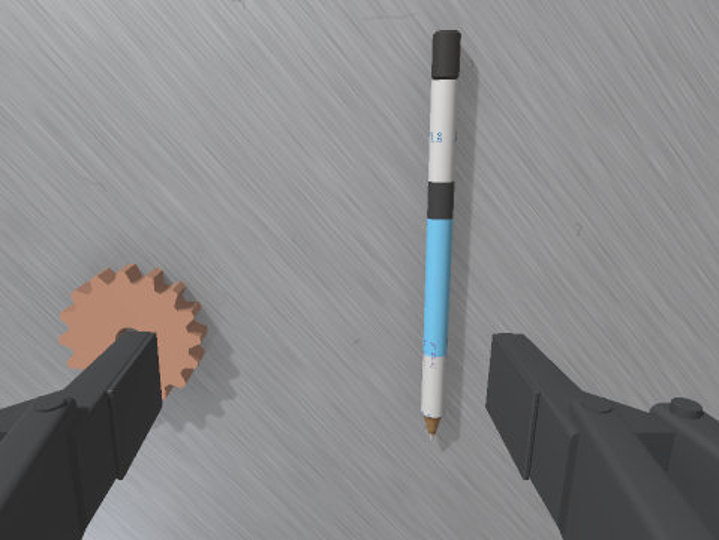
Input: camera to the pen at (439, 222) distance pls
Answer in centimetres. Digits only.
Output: 19.1
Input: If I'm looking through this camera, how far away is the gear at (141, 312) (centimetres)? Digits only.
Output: 19.6
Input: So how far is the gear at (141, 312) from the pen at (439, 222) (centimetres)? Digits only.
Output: 10.9
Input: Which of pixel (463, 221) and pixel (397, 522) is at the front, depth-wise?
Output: pixel (463, 221)
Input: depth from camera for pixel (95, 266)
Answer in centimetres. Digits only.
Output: 20.1
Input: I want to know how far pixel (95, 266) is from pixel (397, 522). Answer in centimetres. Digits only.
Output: 15.9
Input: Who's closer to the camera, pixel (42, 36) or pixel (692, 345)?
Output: pixel (42, 36)
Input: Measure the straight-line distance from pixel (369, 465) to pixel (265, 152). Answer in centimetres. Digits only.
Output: 13.0
